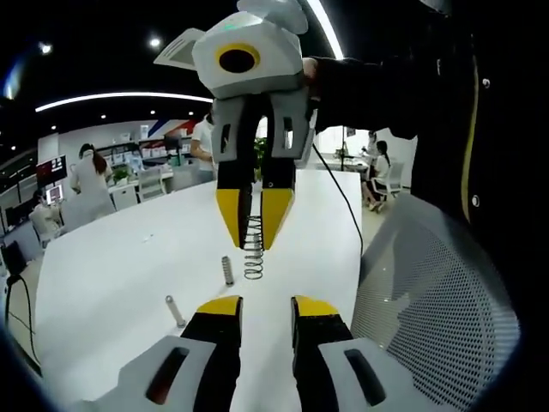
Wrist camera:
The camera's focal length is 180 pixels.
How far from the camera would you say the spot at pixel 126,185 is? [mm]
2257
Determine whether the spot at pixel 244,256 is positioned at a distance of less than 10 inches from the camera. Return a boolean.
False
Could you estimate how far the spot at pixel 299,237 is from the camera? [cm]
47.1
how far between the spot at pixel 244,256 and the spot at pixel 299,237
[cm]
15.9
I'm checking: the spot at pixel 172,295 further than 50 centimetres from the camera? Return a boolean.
False
